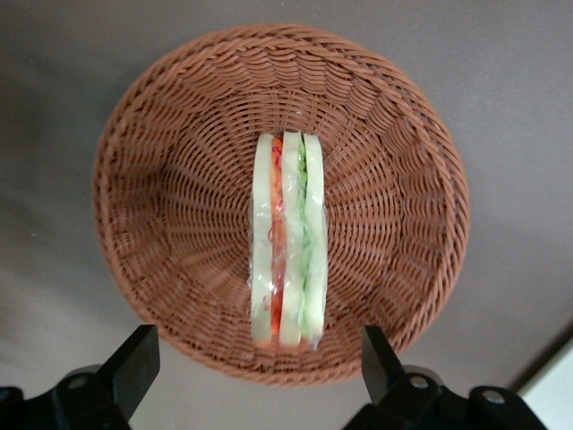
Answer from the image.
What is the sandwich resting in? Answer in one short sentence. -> The sandwich is in a round wicker basket.
Of the two, the surface at (163, 349) and the surface at (501, 107), which is closest to the camera? -> surface at (501, 107)
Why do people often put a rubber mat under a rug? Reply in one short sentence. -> It keeps the rug from slipping on the floor.
What distance is the sandwich at (288, 236) from the camera at? Answer in metres. Just the number. -> 0.227
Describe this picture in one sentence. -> A wrapped sandwich with white bread and red and green fillings lies in a round woven basket on a grey surface, with two black gripper fingers at the bottom edge.
What is the true 3D distance from the sandwich at (288, 236) to the surface at (559, 374)? Answer in metres. Just the number. -> 0.313
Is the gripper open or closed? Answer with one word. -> Open
